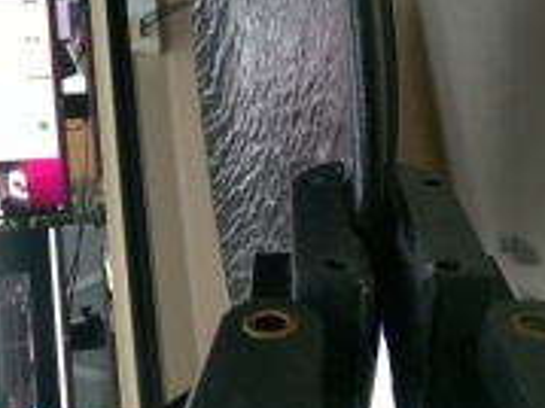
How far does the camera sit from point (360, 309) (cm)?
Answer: 7.9
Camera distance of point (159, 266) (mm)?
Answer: 1427
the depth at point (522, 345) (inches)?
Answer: 2.6
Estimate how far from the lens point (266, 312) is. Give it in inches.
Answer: 2.9
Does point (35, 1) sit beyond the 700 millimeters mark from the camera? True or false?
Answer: True
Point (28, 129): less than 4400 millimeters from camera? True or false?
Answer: True
